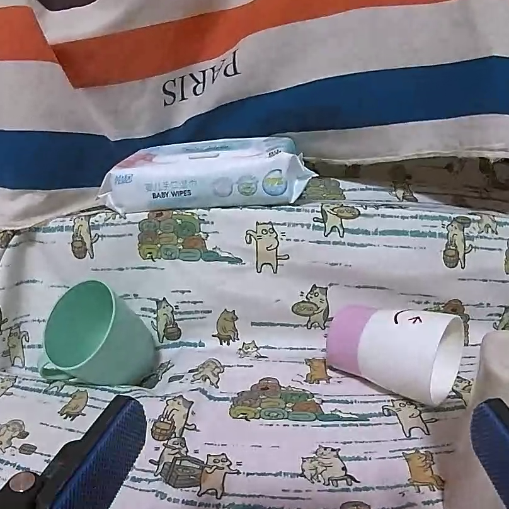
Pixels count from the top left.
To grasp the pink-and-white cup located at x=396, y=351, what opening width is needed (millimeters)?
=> Just about 70 mm.
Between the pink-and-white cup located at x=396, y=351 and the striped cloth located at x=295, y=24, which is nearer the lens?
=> The pink-and-white cup is nearer the lens.
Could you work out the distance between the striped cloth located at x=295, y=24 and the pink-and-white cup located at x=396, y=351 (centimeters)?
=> Looks like 36.5 cm.
